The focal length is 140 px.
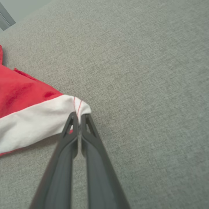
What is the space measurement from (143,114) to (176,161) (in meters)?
0.041

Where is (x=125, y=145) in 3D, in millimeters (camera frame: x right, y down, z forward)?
(17, 34, 124)

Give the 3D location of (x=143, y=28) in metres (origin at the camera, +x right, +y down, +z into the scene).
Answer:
(0.045, -0.089, 0.179)

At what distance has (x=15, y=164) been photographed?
13.0 cm

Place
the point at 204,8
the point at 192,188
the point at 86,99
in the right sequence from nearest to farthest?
the point at 192,188 < the point at 86,99 < the point at 204,8

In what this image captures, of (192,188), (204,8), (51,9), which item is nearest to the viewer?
(192,188)

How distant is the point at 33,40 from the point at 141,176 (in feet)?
0.815

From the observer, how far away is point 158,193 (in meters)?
0.110

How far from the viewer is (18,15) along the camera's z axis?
0.576 m

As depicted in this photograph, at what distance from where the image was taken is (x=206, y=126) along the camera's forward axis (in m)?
0.122

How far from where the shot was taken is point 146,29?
0.177 meters

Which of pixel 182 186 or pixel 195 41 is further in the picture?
pixel 195 41

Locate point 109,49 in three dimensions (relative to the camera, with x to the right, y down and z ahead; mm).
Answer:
(5, -64, 173)

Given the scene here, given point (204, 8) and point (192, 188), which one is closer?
point (192, 188)

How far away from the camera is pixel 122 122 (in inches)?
5.21

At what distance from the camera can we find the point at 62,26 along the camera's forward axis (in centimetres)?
22.4

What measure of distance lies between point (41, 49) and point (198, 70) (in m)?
0.196

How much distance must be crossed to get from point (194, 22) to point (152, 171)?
0.515 feet

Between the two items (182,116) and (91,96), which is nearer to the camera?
(182,116)

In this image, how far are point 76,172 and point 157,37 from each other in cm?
16.1

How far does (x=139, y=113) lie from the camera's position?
0.437 ft

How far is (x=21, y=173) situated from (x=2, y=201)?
0.031m

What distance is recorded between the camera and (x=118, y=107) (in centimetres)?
13.8
